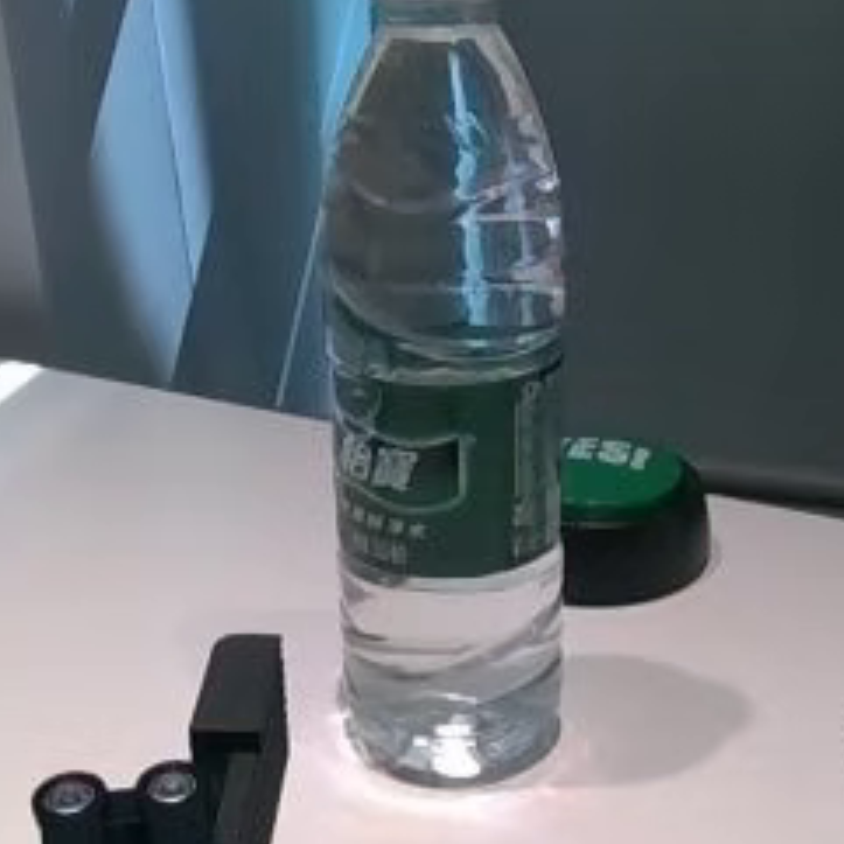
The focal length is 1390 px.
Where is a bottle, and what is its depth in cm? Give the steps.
Position in the image: (443, 204)
Edges: (330, 344), (558, 344)
Span in pixels = 558 - 330 = 228 px
Real span: about 5.5 cm
Depth = focal length * real span / span in pixels = 1390 * 5.5 / 228 = 33.5 cm
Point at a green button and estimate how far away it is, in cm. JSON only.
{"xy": [621, 478], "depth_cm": 47.6}
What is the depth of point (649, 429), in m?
1.078
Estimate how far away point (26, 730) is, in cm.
40.6
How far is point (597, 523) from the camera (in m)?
0.461
